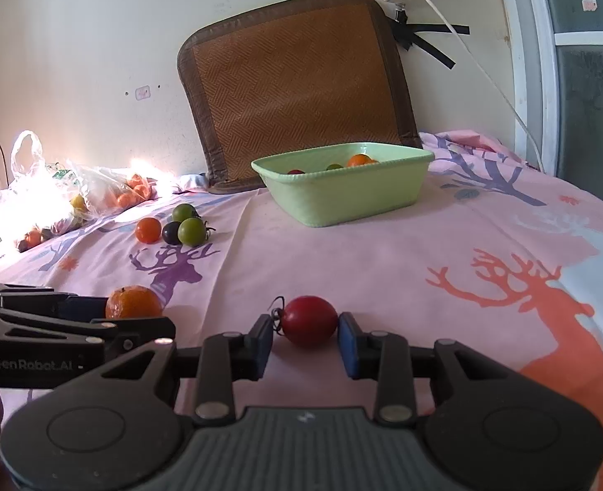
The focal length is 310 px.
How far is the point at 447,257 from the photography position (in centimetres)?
20.9

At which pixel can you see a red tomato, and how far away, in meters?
(308, 321), 0.134 meters

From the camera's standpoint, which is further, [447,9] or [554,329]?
[447,9]

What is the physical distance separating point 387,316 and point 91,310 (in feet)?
0.61

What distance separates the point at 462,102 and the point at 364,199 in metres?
0.41

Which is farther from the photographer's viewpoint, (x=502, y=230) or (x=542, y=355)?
(x=502, y=230)

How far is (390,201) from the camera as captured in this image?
29.4 cm

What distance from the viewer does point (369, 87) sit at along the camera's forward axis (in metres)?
0.48

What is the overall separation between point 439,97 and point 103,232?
618 millimetres

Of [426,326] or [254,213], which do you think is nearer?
[426,326]

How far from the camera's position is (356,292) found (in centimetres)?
19.2

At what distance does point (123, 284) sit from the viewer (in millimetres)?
240

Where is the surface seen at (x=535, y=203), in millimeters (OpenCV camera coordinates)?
(259, -47, 270)

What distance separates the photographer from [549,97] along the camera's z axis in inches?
14.88

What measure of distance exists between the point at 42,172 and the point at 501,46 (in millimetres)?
947

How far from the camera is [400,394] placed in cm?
6.1

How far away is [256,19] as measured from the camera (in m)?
0.43

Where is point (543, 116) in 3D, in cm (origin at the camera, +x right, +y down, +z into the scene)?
(48.8, -26.3, 44.3)
